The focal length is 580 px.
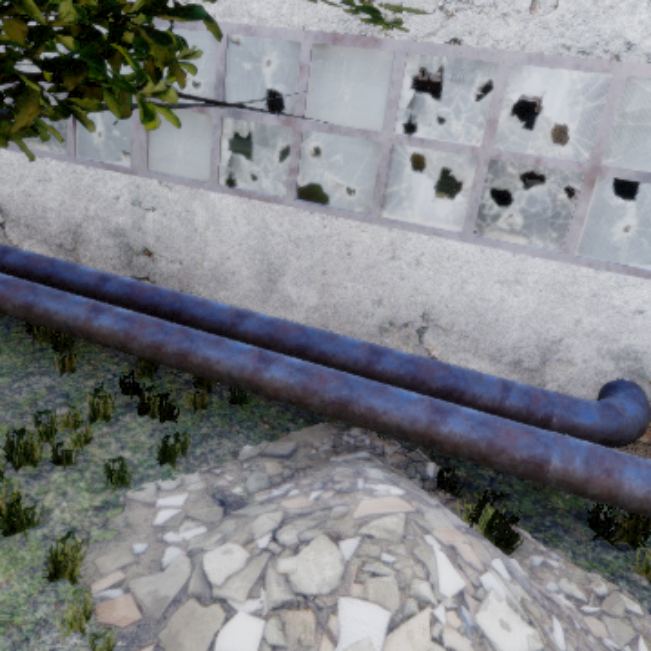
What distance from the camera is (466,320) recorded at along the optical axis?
849 cm

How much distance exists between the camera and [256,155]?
33.1 feet

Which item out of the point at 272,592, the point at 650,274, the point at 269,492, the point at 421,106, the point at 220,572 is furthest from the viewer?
the point at 421,106

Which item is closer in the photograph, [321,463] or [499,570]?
[499,570]

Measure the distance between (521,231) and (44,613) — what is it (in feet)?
57.6

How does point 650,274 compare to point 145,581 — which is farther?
point 650,274

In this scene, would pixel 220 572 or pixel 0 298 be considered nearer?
pixel 220 572

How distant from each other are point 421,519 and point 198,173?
23.1ft

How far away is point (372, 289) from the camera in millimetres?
8741

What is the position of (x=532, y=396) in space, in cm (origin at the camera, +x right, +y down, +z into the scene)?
(252, 83, 750)

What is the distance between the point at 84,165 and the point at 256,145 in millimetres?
3255

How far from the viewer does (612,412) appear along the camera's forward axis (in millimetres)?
7408

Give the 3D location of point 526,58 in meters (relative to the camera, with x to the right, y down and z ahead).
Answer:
(2.44, -3.28, 6.97)

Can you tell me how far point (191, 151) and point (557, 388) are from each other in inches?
277

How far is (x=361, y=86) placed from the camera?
670 inches

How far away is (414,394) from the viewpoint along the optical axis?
7094 mm

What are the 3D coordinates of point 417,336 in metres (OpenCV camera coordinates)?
(1.35, 0.12, 8.83)

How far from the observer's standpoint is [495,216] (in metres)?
17.9

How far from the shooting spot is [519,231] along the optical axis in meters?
19.3

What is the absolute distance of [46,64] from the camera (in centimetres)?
219

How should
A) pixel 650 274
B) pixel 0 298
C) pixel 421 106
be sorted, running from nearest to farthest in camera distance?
pixel 650 274
pixel 0 298
pixel 421 106

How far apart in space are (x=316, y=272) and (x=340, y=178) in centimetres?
170

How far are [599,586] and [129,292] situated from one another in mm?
7010
